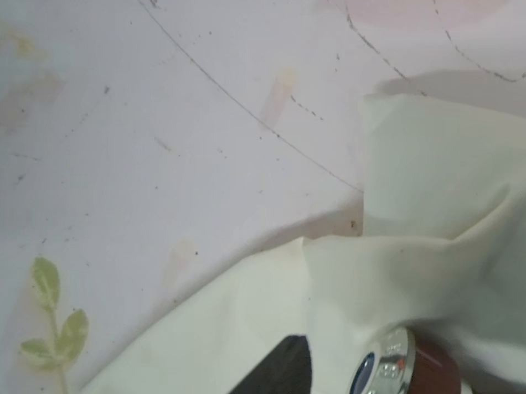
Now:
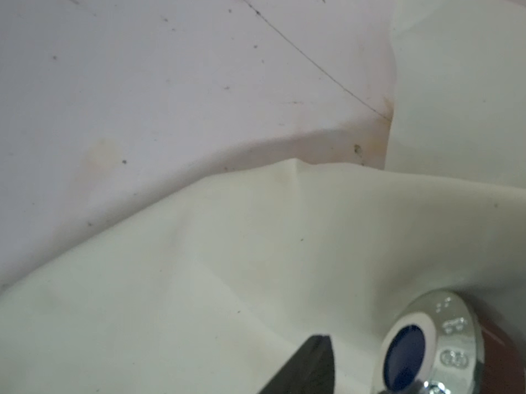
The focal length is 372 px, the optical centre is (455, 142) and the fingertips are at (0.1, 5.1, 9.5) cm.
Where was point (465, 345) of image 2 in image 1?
[398, 362]
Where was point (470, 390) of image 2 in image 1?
out of view
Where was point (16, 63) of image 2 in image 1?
[133, 194]
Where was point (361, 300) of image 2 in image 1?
[346, 338]
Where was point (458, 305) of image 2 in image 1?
[402, 334]
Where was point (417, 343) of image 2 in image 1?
[371, 364]
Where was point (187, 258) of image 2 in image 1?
[235, 320]
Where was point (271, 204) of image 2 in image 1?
[287, 272]
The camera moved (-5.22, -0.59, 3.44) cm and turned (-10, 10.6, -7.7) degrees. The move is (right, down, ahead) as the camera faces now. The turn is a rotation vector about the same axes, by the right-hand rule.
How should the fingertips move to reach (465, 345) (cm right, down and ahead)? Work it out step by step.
Match in image 1: (398, 362)
Lens distortion: small
With the camera's turn undone = (398, 362) rotated by (10, -10.6, 7.7) degrees = (308, 277)
Shift in x = 308 − 465 = -157 px
Pixels from centre = 308 − 455 = -147 px
Depth = (focal length × move right − pixels from centre × move ahead) / shift = (372 × (-5.22) − (-147) × 3.44) / (-157) = (-1941.84 − (-505.68)) / (-157) = -1436.16 / (-157) = 9.1 cm
Right of the camera ≈ 0.2 cm
Down from the camera ≈ 4.6 cm
From the fingertips = (right, down, depth) − fingertips = (0.2, 4.6, 9.1) − (0.1, 5.1, 9.5) = (0.1, -0.5, -0.4) cm
If I closed now, would that point be between the fingertips? yes
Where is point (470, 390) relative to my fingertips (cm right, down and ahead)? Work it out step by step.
Match in image 1: out of view, so can't triangulate
Depth ≈ 8.8 cm
Right of the camera ≈ 0.4 cm
Down from the camera ≈ 5.4 cm
From the fingertips = (right, down, depth) − fingertips = (0.4, 5.4, 8.8) − (0.1, 5.1, 9.5) = (0.3, 0.3, -0.7) cm
If I closed now, would that point be between the fingertips? yes
